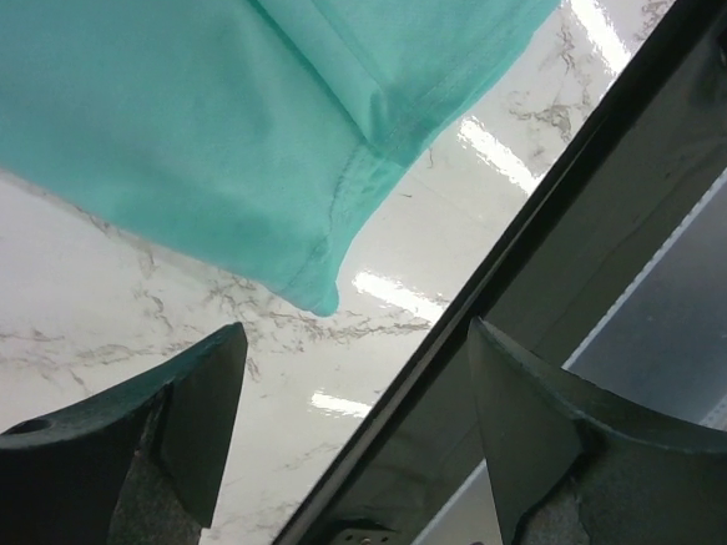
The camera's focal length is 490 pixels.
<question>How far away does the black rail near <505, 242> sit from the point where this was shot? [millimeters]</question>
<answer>The depth is 305 millimeters.</answer>
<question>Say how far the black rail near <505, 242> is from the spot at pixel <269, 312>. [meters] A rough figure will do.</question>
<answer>0.15 meters or so.</answer>
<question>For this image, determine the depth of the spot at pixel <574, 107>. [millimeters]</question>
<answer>Its depth is about 275 millimeters.</answer>
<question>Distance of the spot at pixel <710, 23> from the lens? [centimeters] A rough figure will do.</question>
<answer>That's 29 centimeters.</answer>
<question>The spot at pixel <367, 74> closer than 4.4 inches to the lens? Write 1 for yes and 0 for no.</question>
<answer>0</answer>
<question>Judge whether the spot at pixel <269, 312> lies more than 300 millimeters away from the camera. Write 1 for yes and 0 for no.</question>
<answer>0</answer>
